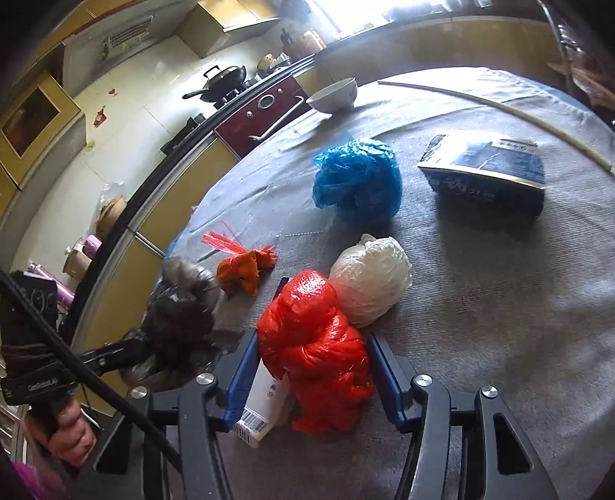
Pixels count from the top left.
Looking at this photo, is the orange bag at (246, 269) or the white carton at (258, 415) farther from where the picture was taken? Reply in plain English.

The farther one is the orange bag.

Looking at this photo, is the dark box at (486, 173) or the blue bag at (358, 181) farther from where the picture was taken? Reply in plain English.

The farther one is the blue bag.

Looking at this photo, is pixel (323, 186) or the white bag at (371, 281) farther from where the picture was taken? Reply in plain English.

The farther one is pixel (323, 186).

Looking at this photo, is pixel (401, 168) or the red bag at (313, 346) farther from where the picture was taken? Reply in plain English.

The farther one is pixel (401, 168).

Looking at this photo, is pixel (480, 159) or pixel (398, 231) farther from where the picture was taken? Reply in plain English.

The farther one is pixel (398, 231).

